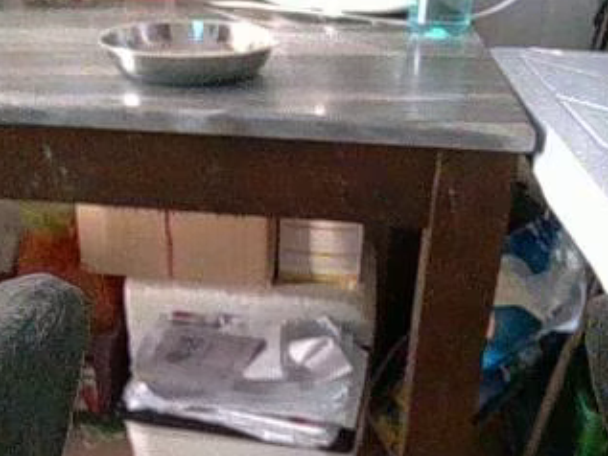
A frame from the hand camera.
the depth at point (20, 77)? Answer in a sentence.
Point (20, 77) lies at roughly 26.4 inches from the camera.
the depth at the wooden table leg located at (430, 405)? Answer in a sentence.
The wooden table leg located at (430, 405) lies at roughly 28.5 inches from the camera.
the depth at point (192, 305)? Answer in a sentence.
Point (192, 305) lies at roughly 46.7 inches from the camera.
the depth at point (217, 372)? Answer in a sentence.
Point (217, 372) lies at roughly 41.8 inches from the camera.
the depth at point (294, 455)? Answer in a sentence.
Point (294, 455) lies at roughly 39.9 inches from the camera.
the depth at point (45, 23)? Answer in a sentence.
Point (45, 23) lies at roughly 35.4 inches from the camera.
